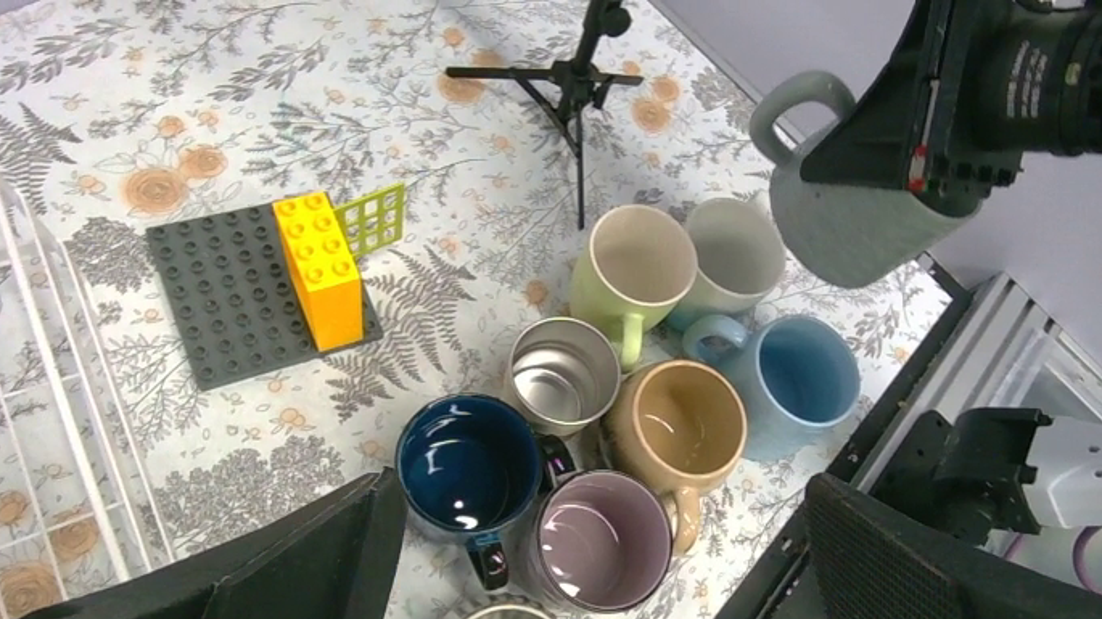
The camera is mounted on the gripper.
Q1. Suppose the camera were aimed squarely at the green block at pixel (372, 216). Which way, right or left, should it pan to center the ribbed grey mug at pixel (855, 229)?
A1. right

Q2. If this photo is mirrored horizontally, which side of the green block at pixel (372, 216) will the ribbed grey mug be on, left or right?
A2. left

